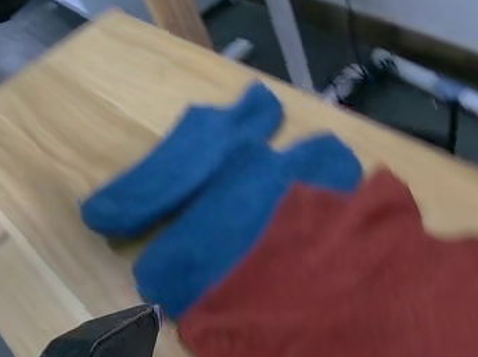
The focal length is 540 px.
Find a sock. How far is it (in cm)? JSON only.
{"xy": [165, 180], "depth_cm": 41.4}
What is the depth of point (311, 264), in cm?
32.7
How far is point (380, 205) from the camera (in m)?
0.338
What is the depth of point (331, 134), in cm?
39.2
